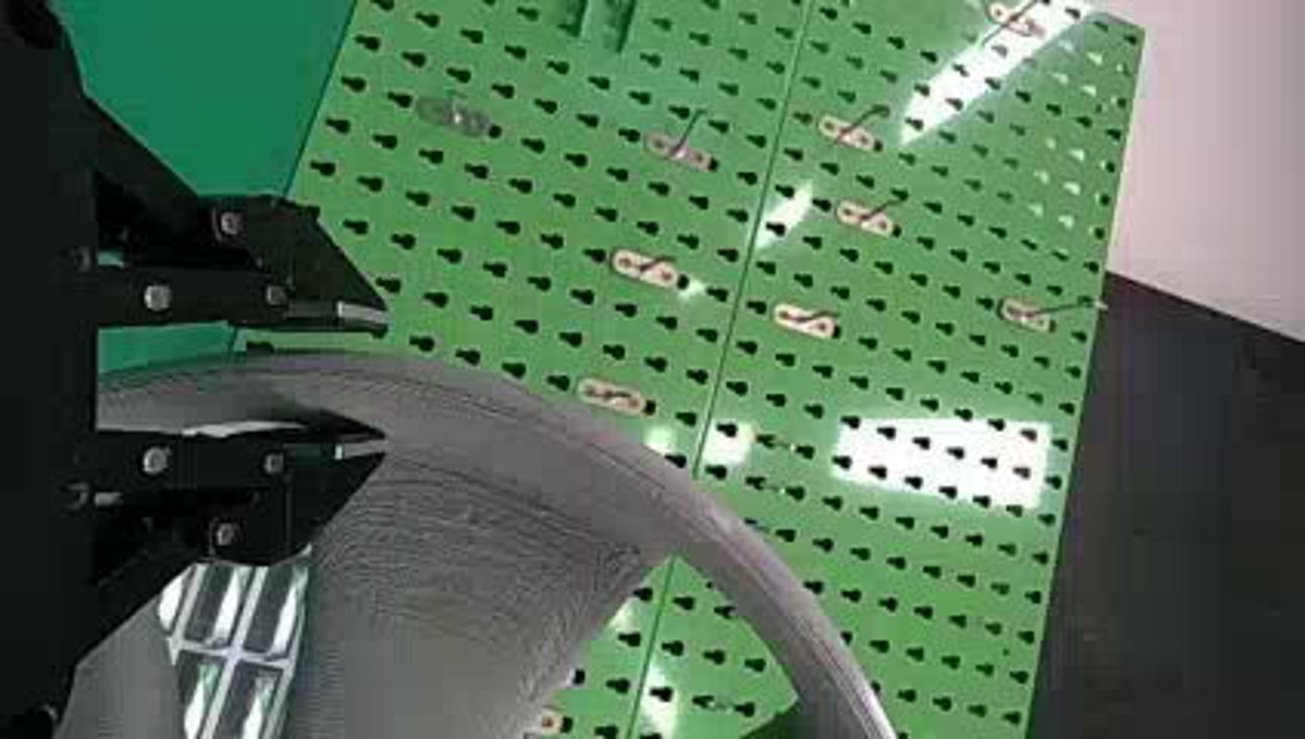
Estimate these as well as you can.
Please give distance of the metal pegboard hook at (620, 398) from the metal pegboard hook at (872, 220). The distance separating the metal pegboard hook at (620, 398) and the metal pegboard hook at (872, 220) is roughly 0.383 m.
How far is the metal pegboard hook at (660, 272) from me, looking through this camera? The distance between the lens and the metal pegboard hook at (660, 272) is 0.746 m.
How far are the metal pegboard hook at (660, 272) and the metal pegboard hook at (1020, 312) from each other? From the metal pegboard hook at (660, 272) to the metal pegboard hook at (1020, 312) it is 0.474 m.
